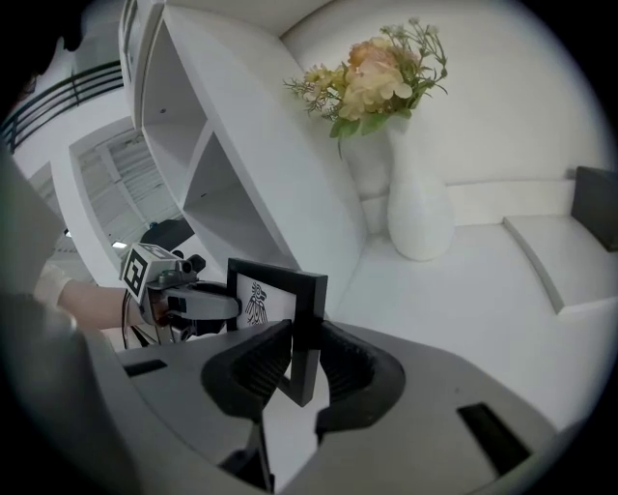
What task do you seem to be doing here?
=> I seem to be handling a small framed zebra picture, perhaps to place or move it.
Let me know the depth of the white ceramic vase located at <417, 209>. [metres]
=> 0.160
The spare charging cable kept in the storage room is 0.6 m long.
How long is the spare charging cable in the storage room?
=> 0.6 m
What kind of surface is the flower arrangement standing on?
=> A smooth white surface
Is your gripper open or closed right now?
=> Mostly closed, on a frame
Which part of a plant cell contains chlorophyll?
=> The chloroplasts
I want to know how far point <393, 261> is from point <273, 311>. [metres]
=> 0.202
